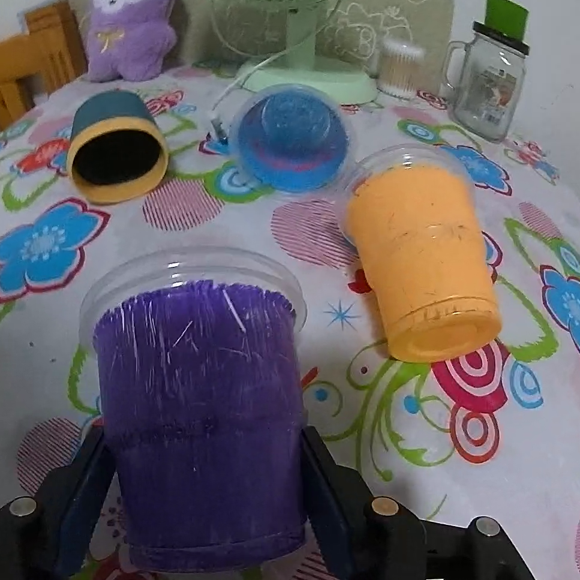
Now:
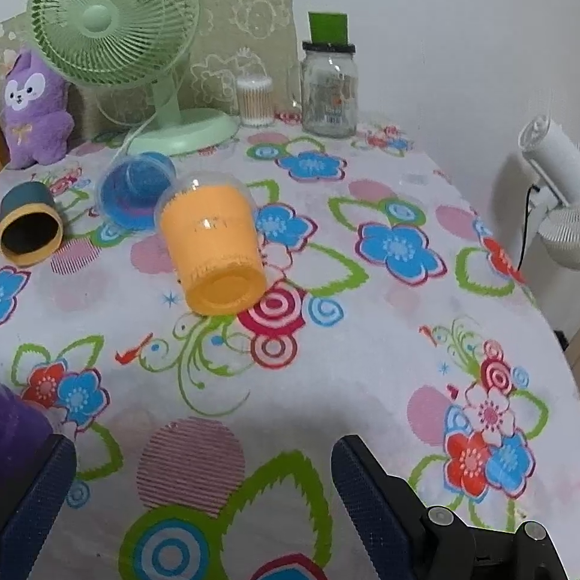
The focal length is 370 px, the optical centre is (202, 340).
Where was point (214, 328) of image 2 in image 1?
[405, 382]
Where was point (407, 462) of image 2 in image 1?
out of view
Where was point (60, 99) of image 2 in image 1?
[164, 8]
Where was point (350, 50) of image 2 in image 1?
[523, 50]
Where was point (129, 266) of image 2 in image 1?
[272, 242]
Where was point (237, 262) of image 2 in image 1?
[491, 310]
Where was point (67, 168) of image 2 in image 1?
[162, 89]
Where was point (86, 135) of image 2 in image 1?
[184, 58]
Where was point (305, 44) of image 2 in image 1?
[478, 25]
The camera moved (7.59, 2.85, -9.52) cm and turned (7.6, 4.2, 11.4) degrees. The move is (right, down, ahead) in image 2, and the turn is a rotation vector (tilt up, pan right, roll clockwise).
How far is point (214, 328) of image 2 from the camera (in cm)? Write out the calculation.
Same point in image 1: (405, 382)
Lens distortion: too large to triangulate
Estimated depth ~ 24.6 cm
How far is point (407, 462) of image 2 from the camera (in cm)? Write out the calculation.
Same point in image 1: out of view, so can't triangulate
Estimated depth ~ 16.7 cm
